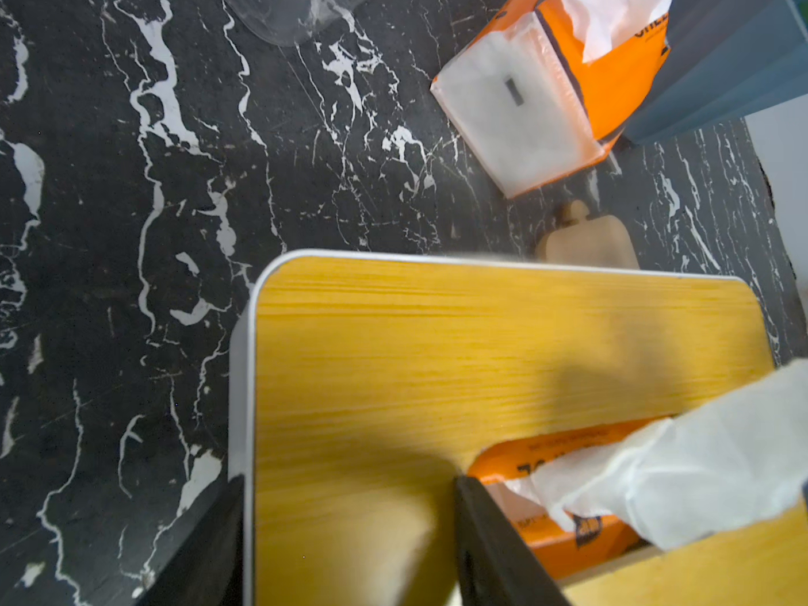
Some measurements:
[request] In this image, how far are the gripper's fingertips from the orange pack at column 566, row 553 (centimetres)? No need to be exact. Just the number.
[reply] 6
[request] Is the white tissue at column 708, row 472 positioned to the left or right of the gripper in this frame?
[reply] right
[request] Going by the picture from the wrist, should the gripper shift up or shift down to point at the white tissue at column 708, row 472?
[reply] up
